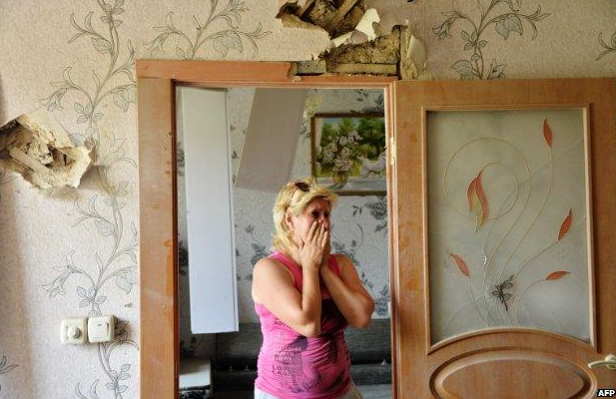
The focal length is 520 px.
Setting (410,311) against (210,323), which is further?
(210,323)

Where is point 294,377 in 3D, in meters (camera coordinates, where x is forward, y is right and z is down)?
(1.61, -0.04, 0.55)

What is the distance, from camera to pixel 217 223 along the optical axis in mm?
2820

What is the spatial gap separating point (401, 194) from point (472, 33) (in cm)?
62

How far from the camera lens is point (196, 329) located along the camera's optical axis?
2.95 metres

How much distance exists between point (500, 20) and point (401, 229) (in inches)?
31.9

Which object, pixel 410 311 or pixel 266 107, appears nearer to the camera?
pixel 410 311

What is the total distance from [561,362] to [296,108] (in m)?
1.89

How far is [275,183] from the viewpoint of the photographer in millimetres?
3215

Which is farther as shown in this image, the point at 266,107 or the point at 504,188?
the point at 266,107

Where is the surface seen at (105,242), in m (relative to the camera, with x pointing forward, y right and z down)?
(1.67, -0.65, 0.14)

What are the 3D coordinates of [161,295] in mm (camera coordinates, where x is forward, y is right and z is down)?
(1630, -459, 301)

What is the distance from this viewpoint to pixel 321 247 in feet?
5.40

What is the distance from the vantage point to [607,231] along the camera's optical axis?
1.72 meters

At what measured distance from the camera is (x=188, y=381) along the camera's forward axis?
268 centimetres

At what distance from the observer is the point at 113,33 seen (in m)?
1.68

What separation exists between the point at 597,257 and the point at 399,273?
0.66 metres

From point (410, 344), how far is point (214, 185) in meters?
1.43

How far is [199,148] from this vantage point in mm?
2623

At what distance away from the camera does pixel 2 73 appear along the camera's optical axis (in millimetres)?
1640

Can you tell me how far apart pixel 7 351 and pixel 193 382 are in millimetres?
1186
